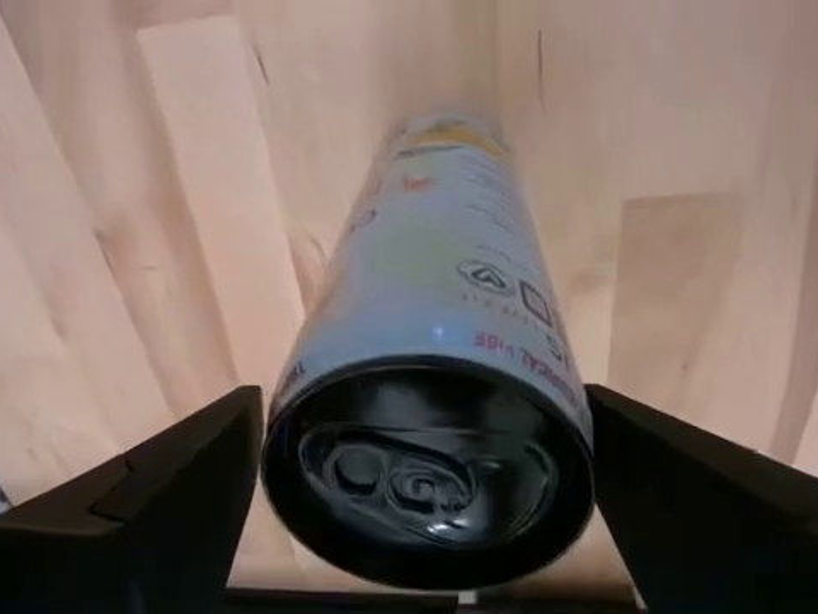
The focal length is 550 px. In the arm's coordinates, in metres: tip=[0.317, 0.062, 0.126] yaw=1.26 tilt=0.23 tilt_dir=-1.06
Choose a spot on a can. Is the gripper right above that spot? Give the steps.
Can: at (426, 446)
Spot straight below the gripper: (424, 404)
Offset right in the picture ≈ 0.002 m
Offset up in the picture ≈ 0.006 m (measured parallel to the ground, though from here the point appears below the landing spot)
Picture right, in the arm's axes = (cos(yaw), sin(yaw)) = (cos(1.26), sin(1.26)) = (0.306, 0.952)
Picture up, in the arm's axes = (-sin(yaw), cos(yaw)) = (-0.952, 0.306)
Move = offset right · picture right + offset up · picture up = 0.002 · (0.306, 0.952) + 0.006 · (-0.952, 0.306) = (-0.005, 0.004) m
Goal = tip + move = (0.317, 0.062) + (-0.005, 0.004) = (0.312, 0.066) m
Distance to move = √((-0.005)² + 0.004²) = 0.006 m
Lined up (within 0.02 m)? 0.006 < 0.02, so yes
